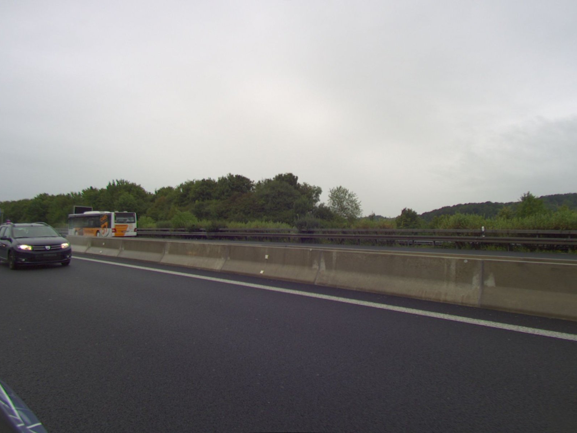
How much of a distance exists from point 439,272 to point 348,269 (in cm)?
195

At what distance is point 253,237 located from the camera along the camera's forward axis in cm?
3226

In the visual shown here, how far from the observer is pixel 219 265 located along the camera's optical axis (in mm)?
10866

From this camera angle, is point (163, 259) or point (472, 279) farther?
point (163, 259)

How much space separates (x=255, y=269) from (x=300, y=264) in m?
1.57

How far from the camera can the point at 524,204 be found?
136 feet

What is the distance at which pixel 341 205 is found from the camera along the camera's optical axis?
7552 centimetres

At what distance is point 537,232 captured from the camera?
18592mm

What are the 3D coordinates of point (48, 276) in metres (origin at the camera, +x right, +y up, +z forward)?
(-6.92, -1.68, 10.42)

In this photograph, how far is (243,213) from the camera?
224 ft

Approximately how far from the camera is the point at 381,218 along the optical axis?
83.0ft

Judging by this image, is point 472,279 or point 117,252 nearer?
point 472,279

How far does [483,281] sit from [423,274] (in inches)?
40.6

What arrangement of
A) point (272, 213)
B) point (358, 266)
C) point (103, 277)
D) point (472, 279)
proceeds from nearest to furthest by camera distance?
point (472, 279), point (358, 266), point (103, 277), point (272, 213)

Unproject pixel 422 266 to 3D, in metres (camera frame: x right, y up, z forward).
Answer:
(2.58, -0.94, 6.93)

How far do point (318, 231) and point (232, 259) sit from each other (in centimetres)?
1778

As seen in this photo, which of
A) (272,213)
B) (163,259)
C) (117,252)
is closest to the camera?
(163,259)

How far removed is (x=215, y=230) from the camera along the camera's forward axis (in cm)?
3587

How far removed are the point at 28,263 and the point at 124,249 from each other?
3.33 metres

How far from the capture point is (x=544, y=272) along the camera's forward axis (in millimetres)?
5699

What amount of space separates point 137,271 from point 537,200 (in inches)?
1753

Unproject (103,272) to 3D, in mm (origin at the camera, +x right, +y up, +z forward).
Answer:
(-5664, -1672, 11066)

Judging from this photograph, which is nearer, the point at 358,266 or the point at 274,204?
the point at 358,266
